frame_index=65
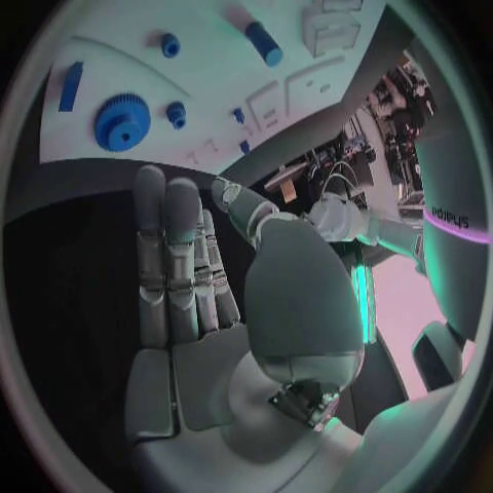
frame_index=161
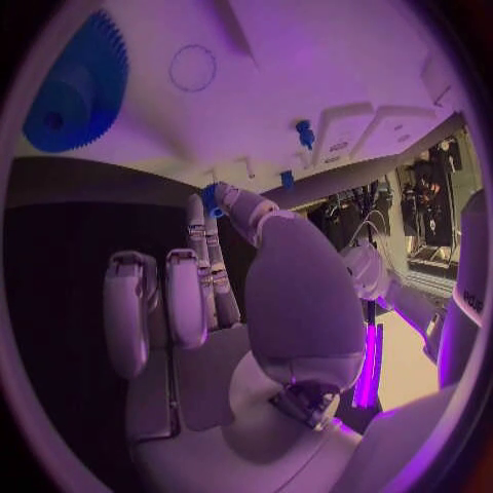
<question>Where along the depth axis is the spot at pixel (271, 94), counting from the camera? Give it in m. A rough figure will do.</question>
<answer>0.07 m</answer>
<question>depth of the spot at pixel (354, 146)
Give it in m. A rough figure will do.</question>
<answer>0.13 m</answer>
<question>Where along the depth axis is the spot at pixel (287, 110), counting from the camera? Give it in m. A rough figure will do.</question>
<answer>0.08 m</answer>
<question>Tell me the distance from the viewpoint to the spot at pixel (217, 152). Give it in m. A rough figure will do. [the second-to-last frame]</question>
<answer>0.27 m</answer>
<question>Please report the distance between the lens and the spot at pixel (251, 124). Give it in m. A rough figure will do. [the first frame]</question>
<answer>0.23 m</answer>
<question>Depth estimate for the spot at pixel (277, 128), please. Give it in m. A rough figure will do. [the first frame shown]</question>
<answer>0.27 m</answer>
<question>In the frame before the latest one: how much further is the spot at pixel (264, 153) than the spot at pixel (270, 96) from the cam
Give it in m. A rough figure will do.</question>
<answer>0.23 m</answer>
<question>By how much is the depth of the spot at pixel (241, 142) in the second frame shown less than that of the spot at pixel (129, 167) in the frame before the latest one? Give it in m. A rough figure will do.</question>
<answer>0.04 m</answer>
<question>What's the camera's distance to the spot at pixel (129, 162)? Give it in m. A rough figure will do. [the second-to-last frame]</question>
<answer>0.15 m</answer>
